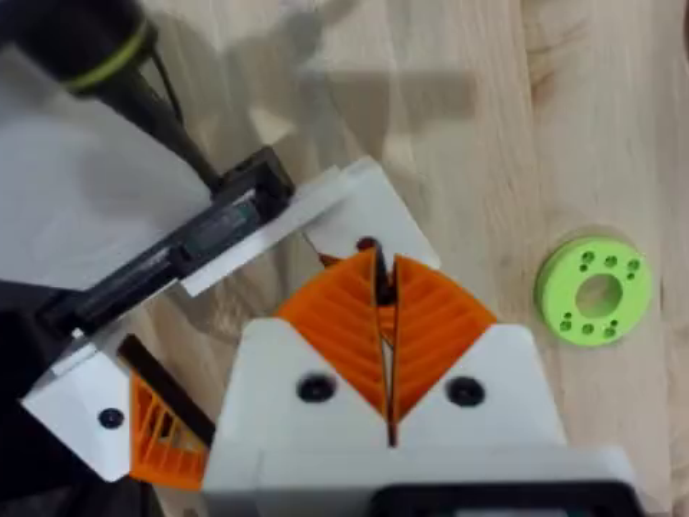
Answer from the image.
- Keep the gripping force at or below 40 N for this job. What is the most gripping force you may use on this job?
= 40 N
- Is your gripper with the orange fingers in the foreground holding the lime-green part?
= No, the lime-green part is lying on the table off to the right of the fingers.
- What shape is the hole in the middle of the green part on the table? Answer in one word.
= Round
- How far away does the spot at pixel (x=184, y=246) sit from the point where this was shot? Measure in cm. Number only.
= 19.0
- How long would a straight line from point (x=58, y=29) to the spot at pixel (x=184, y=246) be? Measure in cm. Number only.
= 11.5
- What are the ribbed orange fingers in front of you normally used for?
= They are used to grip and hold objects.
